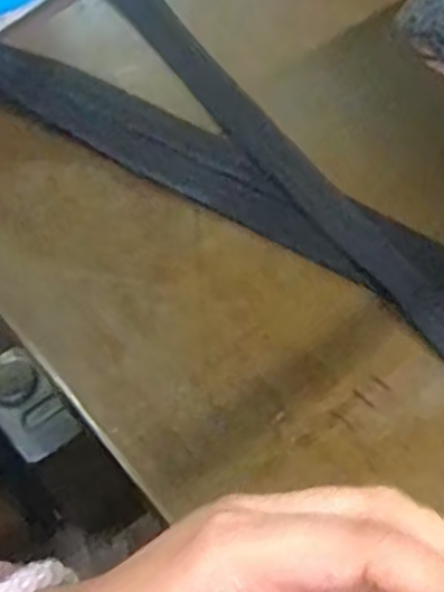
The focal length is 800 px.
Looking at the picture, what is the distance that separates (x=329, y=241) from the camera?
50.3 centimetres

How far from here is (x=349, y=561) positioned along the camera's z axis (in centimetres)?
18.5

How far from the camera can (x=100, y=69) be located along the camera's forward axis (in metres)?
0.593

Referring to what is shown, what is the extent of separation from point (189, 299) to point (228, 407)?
7.4 centimetres

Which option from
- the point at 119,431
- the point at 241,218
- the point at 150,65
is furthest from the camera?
the point at 150,65

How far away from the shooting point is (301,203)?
51.4cm

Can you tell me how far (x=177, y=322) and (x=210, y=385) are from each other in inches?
1.75

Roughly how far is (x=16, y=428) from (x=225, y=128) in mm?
546

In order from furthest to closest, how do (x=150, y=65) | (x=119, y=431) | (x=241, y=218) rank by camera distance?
1. (x=150, y=65)
2. (x=241, y=218)
3. (x=119, y=431)

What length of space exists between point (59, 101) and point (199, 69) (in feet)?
0.328

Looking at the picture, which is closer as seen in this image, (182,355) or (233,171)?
(182,355)

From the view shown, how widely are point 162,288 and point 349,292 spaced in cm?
11.3

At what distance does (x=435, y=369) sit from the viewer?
1.458ft

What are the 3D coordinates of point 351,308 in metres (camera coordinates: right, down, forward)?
(0.078, 0.008, 0.475)

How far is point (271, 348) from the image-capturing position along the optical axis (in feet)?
1.496

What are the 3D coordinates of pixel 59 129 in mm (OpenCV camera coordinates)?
(-106, -109, 552)

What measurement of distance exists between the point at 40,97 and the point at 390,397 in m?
0.307

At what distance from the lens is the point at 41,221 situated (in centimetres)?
51.6

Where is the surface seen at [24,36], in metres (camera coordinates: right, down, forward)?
(-0.142, -0.186, 0.612)

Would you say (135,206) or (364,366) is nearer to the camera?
(364,366)

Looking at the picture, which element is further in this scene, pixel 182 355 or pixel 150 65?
pixel 150 65

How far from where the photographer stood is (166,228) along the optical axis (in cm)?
50.7

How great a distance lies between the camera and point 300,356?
452 mm
